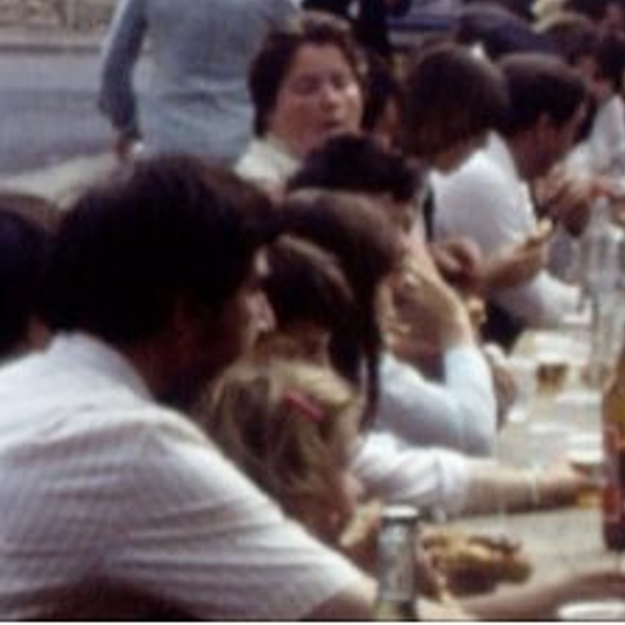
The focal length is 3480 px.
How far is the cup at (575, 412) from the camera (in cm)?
694.5
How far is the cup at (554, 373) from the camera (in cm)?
724.2
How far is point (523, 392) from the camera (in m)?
7.256
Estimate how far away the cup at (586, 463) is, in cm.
573.0
